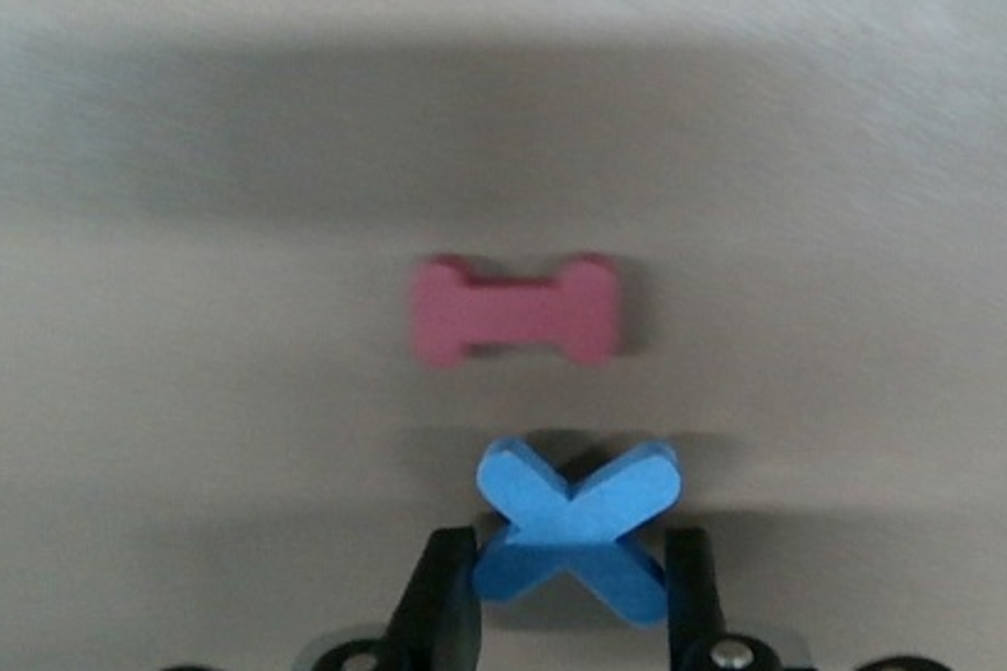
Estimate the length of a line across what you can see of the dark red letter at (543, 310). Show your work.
Actual size ≈ 3.2 cm
Endpoints: (410, 312), (619, 309)
Size in pixels = √((619 - 410)² + (312 - 309)²) = 209 px
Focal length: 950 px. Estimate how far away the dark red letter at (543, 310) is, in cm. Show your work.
Depth = focal length · actual size / size in pixels = 950 · 3.2 / 209 = 14.5 cm
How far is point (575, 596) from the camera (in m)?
0.160
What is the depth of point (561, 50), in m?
0.148
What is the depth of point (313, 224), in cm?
15.3
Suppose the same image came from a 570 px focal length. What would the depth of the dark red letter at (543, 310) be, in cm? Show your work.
Depth = focal length · actual size / size in pixels = 570 · 3.2 / 209 = 8.7 cm
